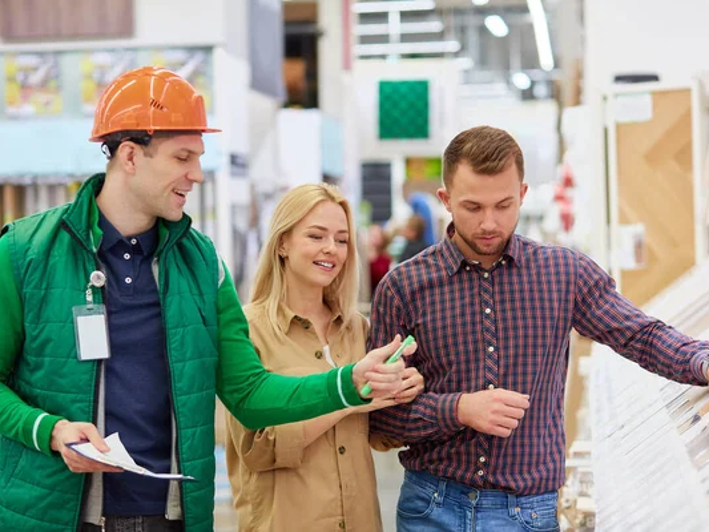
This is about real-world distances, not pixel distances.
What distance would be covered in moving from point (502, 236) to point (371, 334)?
420mm

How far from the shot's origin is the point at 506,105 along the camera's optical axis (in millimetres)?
20782

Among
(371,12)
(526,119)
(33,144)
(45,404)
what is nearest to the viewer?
(45,404)

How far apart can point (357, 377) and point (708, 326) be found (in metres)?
1.10

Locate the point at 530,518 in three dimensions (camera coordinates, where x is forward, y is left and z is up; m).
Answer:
(2.37, -0.39, -0.56)

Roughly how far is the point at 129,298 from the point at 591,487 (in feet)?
5.23

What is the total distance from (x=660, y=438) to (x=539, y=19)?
1680 centimetres

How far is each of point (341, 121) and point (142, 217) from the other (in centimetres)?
1009

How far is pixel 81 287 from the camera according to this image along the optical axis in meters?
2.32

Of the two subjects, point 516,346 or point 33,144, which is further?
point 33,144

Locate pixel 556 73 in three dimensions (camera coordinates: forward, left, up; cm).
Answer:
(3066, -582, 553)

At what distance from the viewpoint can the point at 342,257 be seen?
2.78 m

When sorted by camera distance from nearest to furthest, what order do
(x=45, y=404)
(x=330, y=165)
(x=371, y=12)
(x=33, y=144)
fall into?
(x=45, y=404) → (x=33, y=144) → (x=330, y=165) → (x=371, y=12)

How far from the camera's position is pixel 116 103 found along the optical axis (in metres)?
2.39

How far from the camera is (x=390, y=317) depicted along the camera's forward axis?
8.23 feet

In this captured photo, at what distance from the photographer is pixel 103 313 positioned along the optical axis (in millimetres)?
2309

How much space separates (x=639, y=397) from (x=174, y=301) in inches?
49.7

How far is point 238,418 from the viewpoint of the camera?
2540mm

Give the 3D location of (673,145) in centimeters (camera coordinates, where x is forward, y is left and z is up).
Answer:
(612, -184, 69)

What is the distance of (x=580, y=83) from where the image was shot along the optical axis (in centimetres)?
1114

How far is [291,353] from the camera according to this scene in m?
2.73

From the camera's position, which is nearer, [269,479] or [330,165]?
[269,479]

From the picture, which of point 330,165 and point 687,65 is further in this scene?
point 330,165
